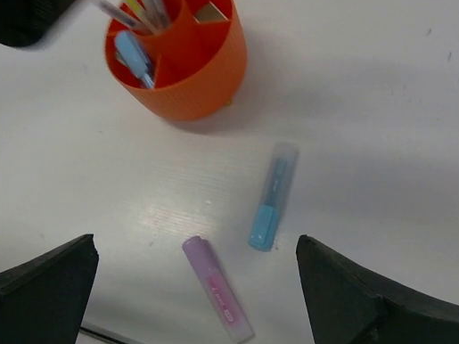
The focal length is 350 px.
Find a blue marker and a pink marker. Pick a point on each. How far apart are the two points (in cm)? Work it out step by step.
Blue marker: pixel (279, 177), depth ≈ 37.2 cm
Pink marker: pixel (198, 251), depth ≈ 38.5 cm
Difference in the image plane ≈ 11.8 cm
Depth difference = 38.5 - 37.2 = 1.3 cm
Distance = √(difference in the image plane² + depth difference²) = √(11.8² + 1.3²) = 11.9 cm
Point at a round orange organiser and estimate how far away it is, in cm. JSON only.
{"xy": [198, 57], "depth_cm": 37.2}
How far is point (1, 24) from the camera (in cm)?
13.7
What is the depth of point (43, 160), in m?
0.494
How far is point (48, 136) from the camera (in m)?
0.501
